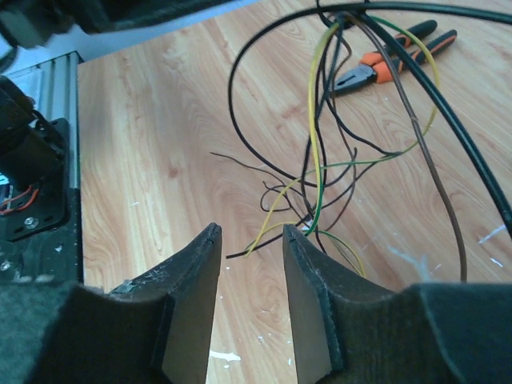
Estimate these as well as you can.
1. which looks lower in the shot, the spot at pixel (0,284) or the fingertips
the spot at pixel (0,284)
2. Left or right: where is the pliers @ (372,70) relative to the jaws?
right
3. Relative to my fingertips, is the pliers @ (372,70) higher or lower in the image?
higher
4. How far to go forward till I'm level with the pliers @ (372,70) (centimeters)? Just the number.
30
